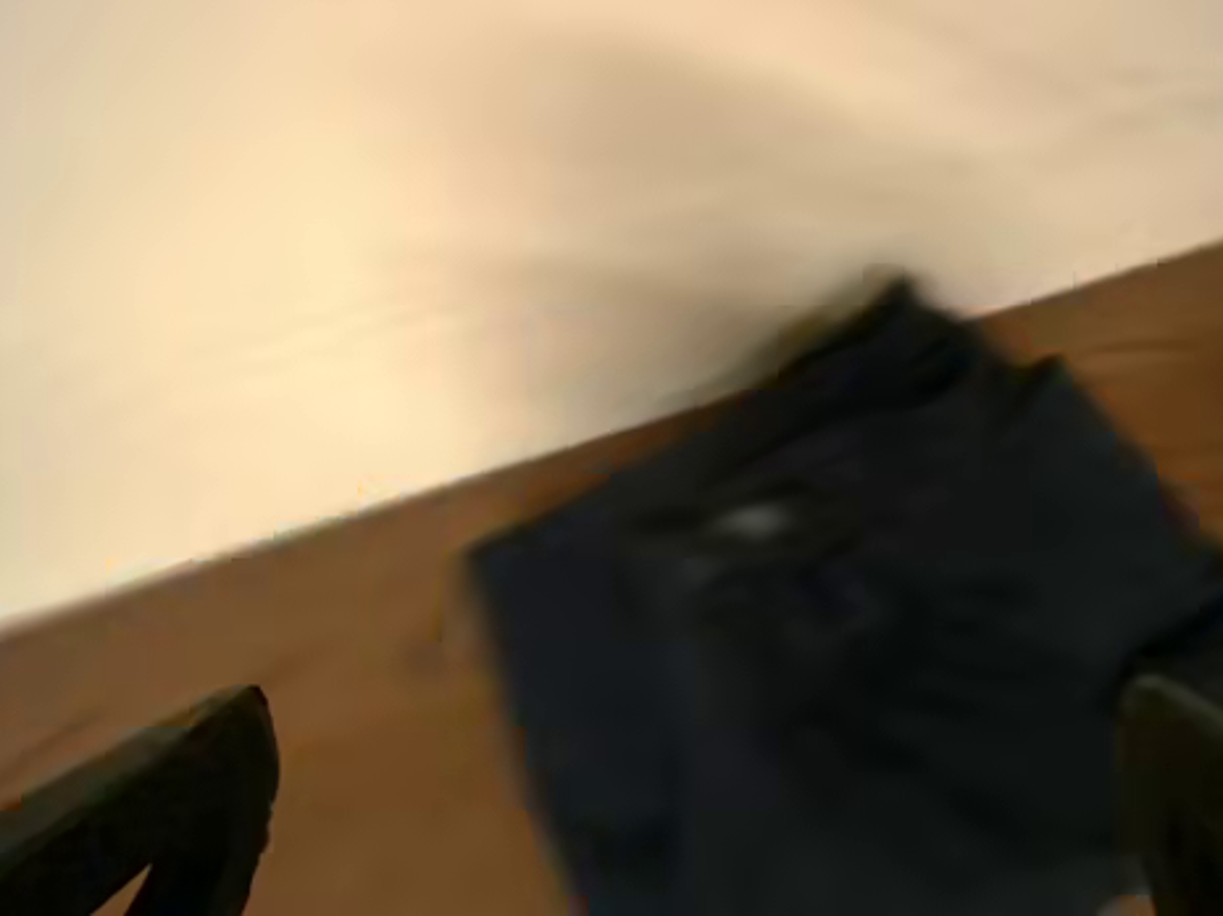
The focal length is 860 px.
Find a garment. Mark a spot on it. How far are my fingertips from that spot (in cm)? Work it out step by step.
Where the fingertips would meet: at (684, 752), depth ≈ 9.5 cm
Garment: at (832, 622), depth ≈ 36.9 cm
Ahead = object depth - fingertip depth = 36.9 - 9.5 = 27.4 cm
Right of the fingertips ≈ 6.3 cm
Down from the fingertips ≈ 4.5 cm
Distance = sqrt(ahead^2 + right^2 + down^2) = sqrt(27.4^2 + 6.3^2 + 4.5^2) = 28.5 cm
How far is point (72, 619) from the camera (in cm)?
45.5
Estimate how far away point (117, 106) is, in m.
0.244
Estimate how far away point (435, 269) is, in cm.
33.8
